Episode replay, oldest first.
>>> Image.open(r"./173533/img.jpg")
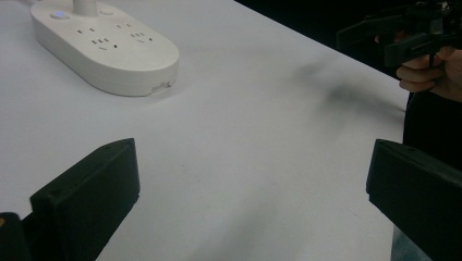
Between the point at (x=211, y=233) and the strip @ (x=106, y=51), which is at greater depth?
The strip @ (x=106, y=51).
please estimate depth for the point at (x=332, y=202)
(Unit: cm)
Approx. 20.6 centimetres.
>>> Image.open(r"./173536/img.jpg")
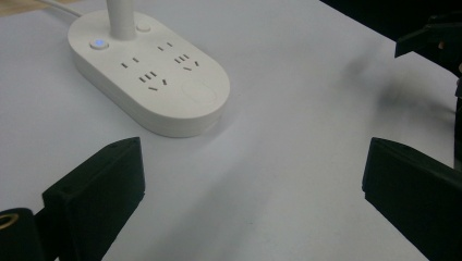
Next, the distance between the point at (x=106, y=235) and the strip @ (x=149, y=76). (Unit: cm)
Approx. 17.2 centimetres.
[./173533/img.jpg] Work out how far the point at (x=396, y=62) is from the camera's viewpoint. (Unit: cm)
Approx. 24.6 centimetres.
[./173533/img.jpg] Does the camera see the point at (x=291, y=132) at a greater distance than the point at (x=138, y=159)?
Yes.
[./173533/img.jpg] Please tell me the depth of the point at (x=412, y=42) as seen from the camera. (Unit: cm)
Approx. 23.9 centimetres.
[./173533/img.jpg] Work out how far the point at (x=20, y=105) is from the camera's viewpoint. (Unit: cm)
Approx. 19.0 centimetres.
